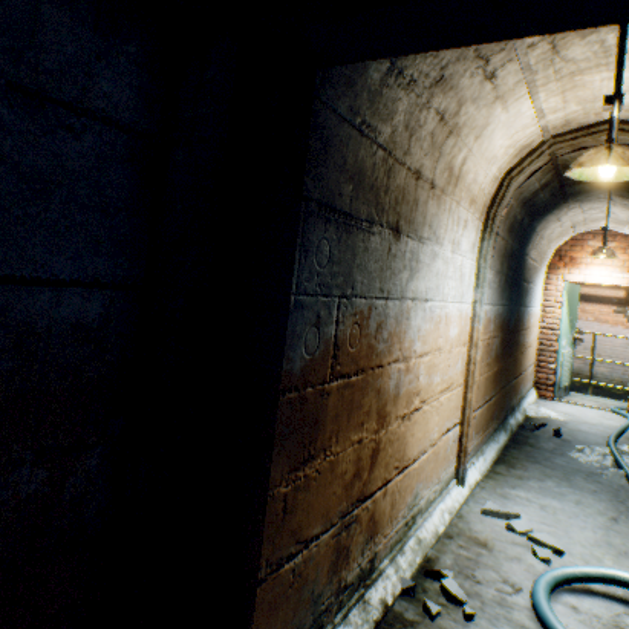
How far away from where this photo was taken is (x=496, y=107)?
292 centimetres

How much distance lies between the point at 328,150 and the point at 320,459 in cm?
120

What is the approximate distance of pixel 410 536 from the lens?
321cm

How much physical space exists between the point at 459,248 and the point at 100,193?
9.82 feet

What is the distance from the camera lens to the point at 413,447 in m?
3.12

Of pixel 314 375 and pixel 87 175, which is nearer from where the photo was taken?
pixel 87 175

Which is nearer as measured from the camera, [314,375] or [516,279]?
[314,375]

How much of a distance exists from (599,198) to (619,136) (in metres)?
2.49

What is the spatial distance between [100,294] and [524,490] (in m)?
4.58

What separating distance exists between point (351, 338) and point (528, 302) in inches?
240

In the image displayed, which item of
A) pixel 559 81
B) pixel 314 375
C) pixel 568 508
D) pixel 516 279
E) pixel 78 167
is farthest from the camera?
pixel 516 279

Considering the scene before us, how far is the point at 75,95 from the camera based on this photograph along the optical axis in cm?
88

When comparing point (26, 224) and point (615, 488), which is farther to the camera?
point (615, 488)

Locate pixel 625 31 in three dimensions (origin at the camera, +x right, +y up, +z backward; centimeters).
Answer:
(136, 125, -207)

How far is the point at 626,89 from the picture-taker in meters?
3.04

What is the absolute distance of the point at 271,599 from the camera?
6.00 feet

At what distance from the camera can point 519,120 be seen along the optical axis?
3.25 metres

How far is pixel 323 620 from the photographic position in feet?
7.38

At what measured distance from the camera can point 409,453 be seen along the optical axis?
305cm

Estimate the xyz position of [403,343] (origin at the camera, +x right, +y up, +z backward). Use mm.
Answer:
(479, -140, -2718)

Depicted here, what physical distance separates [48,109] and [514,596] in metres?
3.34

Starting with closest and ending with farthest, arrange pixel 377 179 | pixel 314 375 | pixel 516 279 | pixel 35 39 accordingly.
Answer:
1. pixel 35 39
2. pixel 314 375
3. pixel 377 179
4. pixel 516 279

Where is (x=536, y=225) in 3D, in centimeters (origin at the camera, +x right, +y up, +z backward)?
(281, 116, -625)
